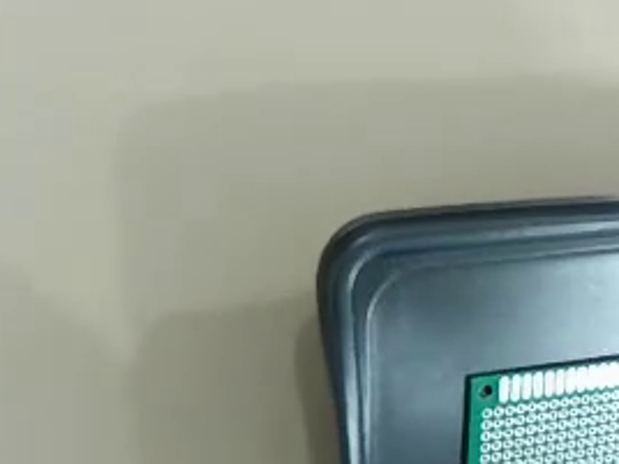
Q: Tell me how far it is between pixel (206,98) and pixel (17,342). In inches, please. Leave out the unit.
A: 2.0
Q: Tell me how far it is between pixel (444,453) and pixel (188,324). In inches, please. Leave out the unit.
A: 2.1
Q: Tell me how far it is between pixel (123,409) and pixel (608,178). In inches, please. Leave out the unit.
A: 4.0
Q: Guess how far pixel (608,178) is from the lens. In inches, please. Leave out the unit.
A: 6.2
Q: How far is pixel (573,100) from me, looking through this camera, in inches? Leave out the unit.
A: 6.0
